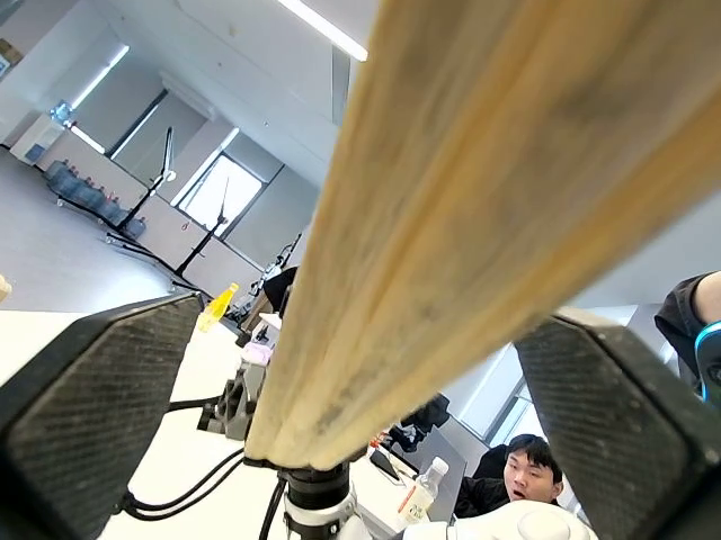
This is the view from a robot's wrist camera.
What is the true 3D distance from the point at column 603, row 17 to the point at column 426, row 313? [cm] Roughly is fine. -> 4 centimeters
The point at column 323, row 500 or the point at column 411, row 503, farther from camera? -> The point at column 411, row 503
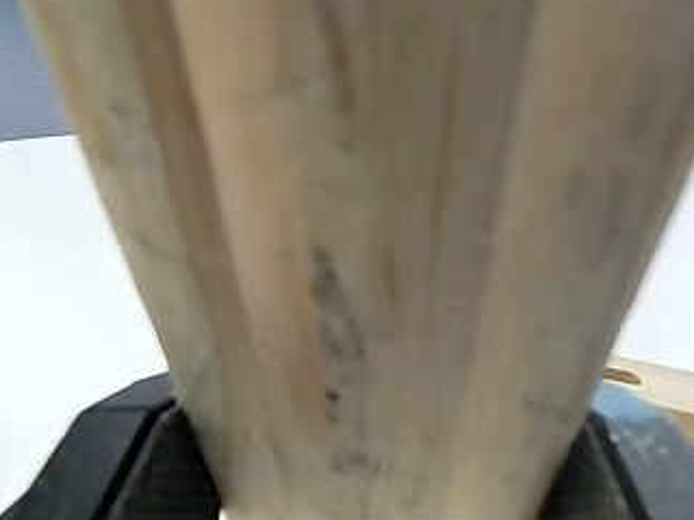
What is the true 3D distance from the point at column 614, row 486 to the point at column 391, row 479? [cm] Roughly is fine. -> 2 centimeters
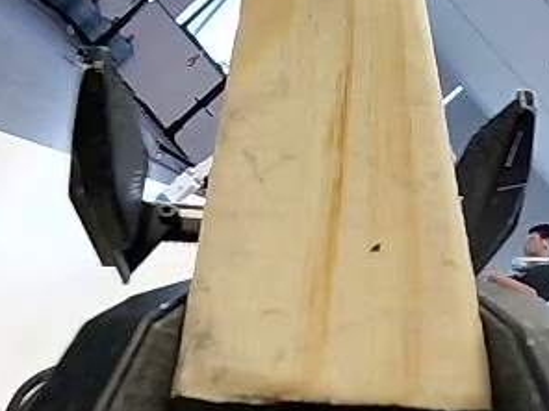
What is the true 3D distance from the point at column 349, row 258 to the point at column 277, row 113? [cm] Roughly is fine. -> 3 centimeters
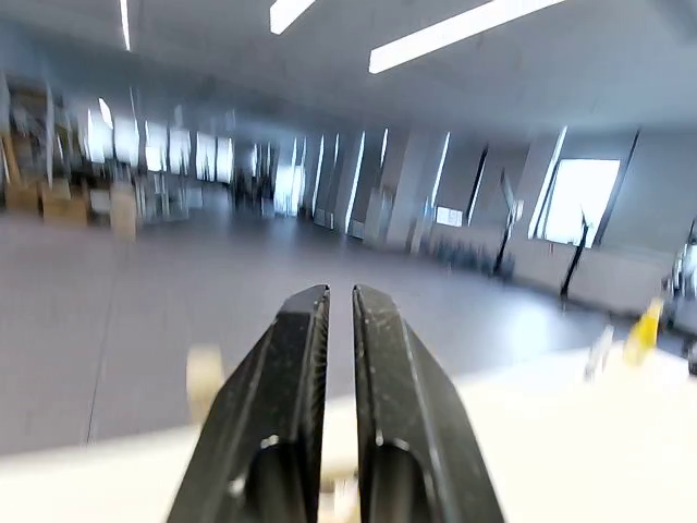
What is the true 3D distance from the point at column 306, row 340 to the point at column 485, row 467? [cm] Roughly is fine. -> 4 centimeters
